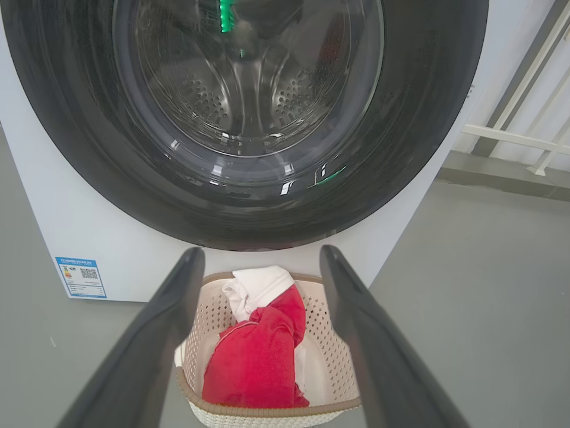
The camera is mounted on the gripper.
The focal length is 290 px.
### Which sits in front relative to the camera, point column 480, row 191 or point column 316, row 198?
point column 316, row 198

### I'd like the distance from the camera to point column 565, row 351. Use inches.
28.5

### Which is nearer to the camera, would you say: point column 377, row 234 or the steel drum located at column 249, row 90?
steel drum located at column 249, row 90

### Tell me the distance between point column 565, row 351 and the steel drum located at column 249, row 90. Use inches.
37.4

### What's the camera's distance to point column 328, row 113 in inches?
15.3

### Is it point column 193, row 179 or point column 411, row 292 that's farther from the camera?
point column 411, row 292

